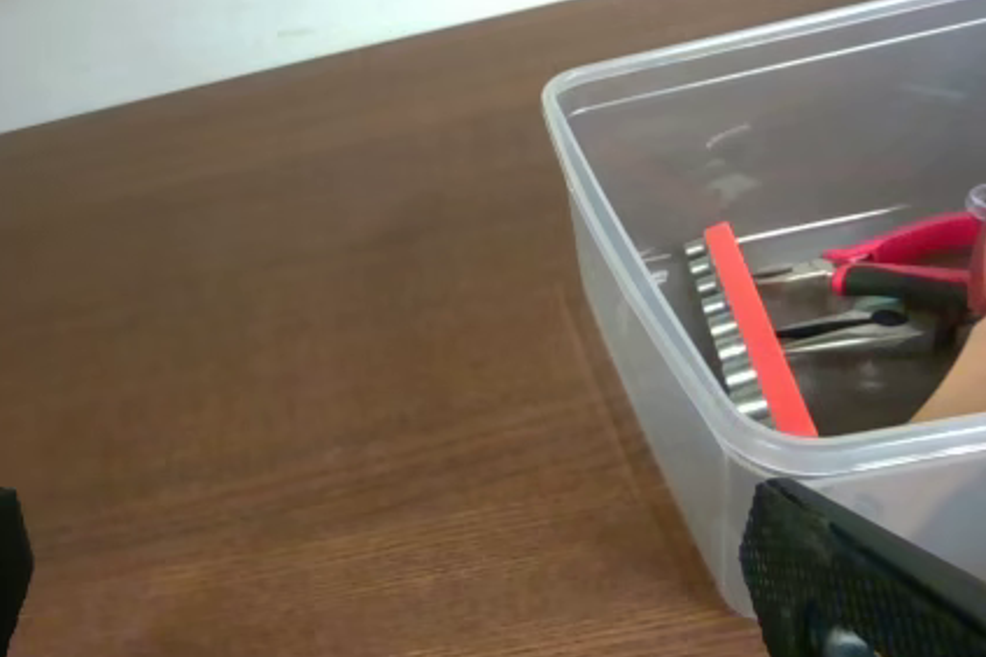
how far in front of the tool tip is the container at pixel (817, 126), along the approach 23.1 centimeters along the approach axis.
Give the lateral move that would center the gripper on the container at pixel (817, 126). 17.5 centimeters right or so.
